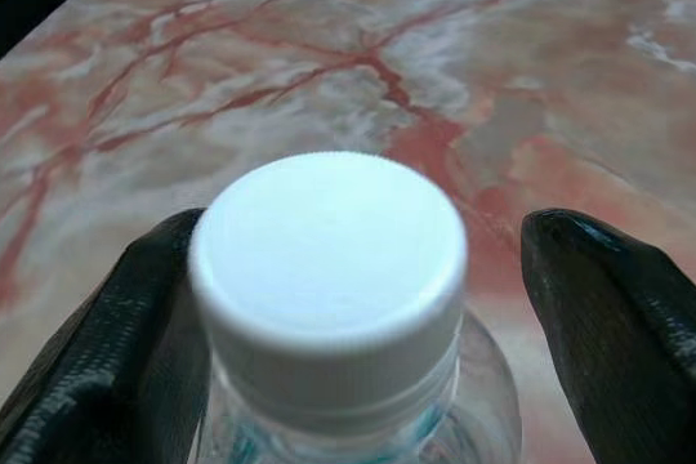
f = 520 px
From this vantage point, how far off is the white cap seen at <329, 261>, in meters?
Looks like 0.061 m.
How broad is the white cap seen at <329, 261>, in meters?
0.033 m
